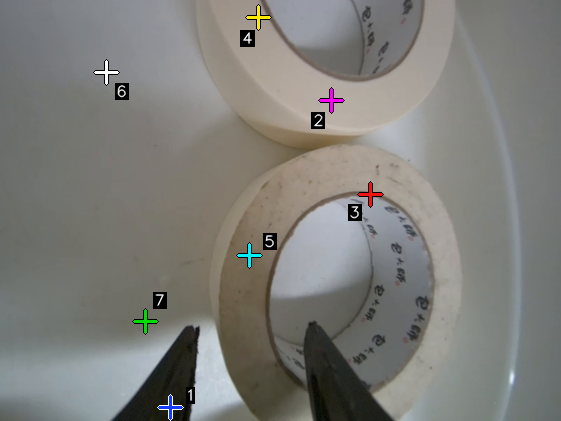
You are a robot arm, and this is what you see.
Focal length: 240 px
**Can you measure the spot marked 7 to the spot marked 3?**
115 mm

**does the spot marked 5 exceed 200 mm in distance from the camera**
Nope

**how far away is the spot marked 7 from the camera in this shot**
105 mm

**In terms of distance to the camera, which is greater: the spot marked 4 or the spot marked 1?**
The spot marked 4

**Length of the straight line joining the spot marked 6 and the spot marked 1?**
123 mm

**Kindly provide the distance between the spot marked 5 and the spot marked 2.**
66 mm

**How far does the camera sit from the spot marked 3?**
105 mm

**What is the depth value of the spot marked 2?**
98 mm

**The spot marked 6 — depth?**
96 mm

